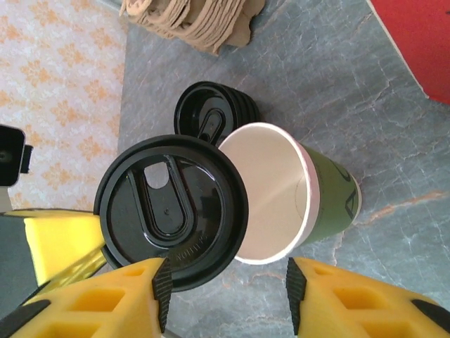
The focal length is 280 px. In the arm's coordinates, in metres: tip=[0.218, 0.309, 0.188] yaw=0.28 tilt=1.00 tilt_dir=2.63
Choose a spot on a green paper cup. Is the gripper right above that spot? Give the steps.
Green paper cup: pixel (320, 197)
Spot straight below the gripper: (395, 241)
Offset right in the image ≈ -0.008 m
Offset up in the image ≈ 0.028 m
Image right, in the arm's axes = (cos(yaw), sin(yaw)) = (cos(0.28), sin(0.28)) = (0.961, 0.276)
Image up, in the arm's axes = (-sin(yaw), cos(yaw)) = (-0.276, 0.961)
Move = offset right × image right + offset up × image up = -0.008 × (0.961, 0.276) + 0.028 × (-0.276, 0.961) = (-0.015, 0.025) m
New position = tip + move = (0.218, 0.309) + (-0.015, 0.025) = (0.203, 0.334) m
Length of the move = √((-0.015)² + 0.025²) = 0.029 m
Lined up (within 0.02 m)? 0.029 ≥ 0.02, so no
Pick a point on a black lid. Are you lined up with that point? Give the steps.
Black lid: pixel (169, 211)
Spot straight below the gripper: (395, 241)
Offset right in the image ≈ -0.058 m
Offset up in the image ≈ 0.021 m
Image right, in the arm's axes = (cos(yaw), sin(yaw)) = (cos(0.28), sin(0.28)) = (0.961, 0.276)
Image up, in the arm's axes = (-sin(yaw), cos(yaw)) = (-0.276, 0.961)
Move = offset right × image right + offset up × image up = -0.058 × (0.961, 0.276) + 0.021 × (-0.276, 0.961) = (-0.062, 0.004) m
New position = tip + move = (0.218, 0.309) + (-0.062, 0.004) = (0.156, 0.313) m
Length of the move = √((-0.062)² + 0.004²) = 0.062 m
Lined up (within 0.02 m)? 0.062 ≥ 0.02, so no
